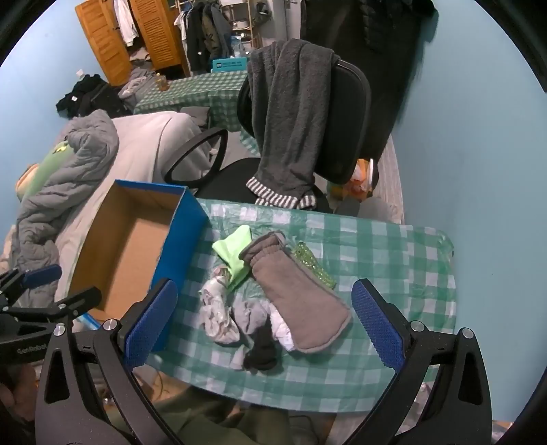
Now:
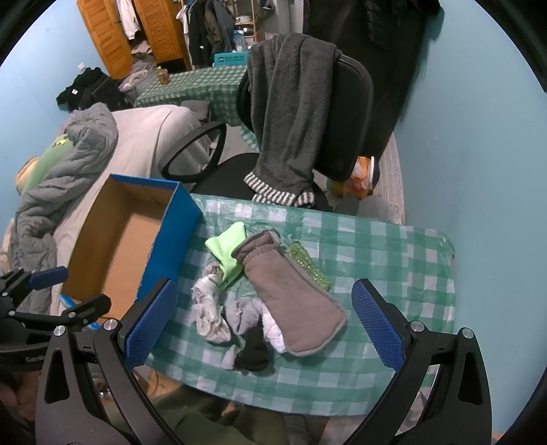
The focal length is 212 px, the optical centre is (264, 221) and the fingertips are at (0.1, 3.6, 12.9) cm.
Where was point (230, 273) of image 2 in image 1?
[238, 275]
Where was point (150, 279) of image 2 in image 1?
[155, 282]
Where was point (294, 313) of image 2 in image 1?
[301, 311]
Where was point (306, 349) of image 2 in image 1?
[313, 346]
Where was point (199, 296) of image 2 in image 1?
[208, 298]
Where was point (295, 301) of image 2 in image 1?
[301, 300]
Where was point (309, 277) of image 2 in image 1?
[314, 277]
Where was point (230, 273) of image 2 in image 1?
[237, 275]
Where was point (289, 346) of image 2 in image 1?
[297, 343]
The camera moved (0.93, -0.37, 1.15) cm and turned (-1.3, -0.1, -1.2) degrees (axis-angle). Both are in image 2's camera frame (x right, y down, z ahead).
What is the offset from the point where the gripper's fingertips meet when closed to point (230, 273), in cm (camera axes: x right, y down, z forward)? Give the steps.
Same point in image 1: (238, 275)
Lens distortion: small
Corrected for the turn = (238, 275) rotated by (1.3, 0.1, 1.2) degrees = (237, 269)
Shift in x = 237 - 230 = 7 px, too small to triangulate
Depth by eye ~ 35.5 cm
Right of the camera ~ -5.9 cm
Down from the camera ~ 9.0 cm
Offset = (right, down, depth) - fingertips = (-5.9, 9.0, 35.5) - (0.1, 3.6, 12.9) = (-6.0, 5.4, 22.6) cm
Between the fingers? no
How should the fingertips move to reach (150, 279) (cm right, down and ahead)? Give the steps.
Same point in image 1: (155, 282)
Lens distortion: too large to triangulate
Depth by eye ~ 29.2 cm
Right of the camera ~ -18.2 cm
Down from the camera ~ 9.2 cm
Offset = (right, down, depth) - fingertips = (-18.2, 9.2, 29.2) - (0.1, 3.6, 12.9) = (-18.3, 5.6, 16.3) cm
Between the fingers? no
